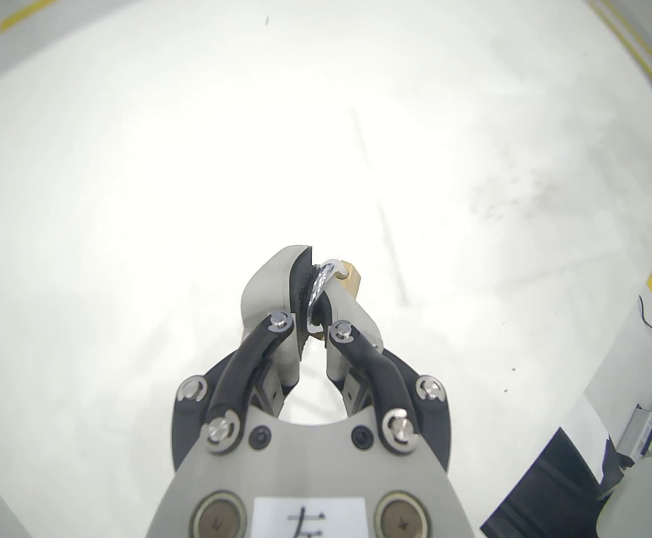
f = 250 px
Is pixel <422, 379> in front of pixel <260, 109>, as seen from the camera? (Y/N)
Y
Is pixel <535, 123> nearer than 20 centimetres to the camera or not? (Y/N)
N
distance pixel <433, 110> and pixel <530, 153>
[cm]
12.0 centimetres
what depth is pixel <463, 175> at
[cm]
23.0 centimetres
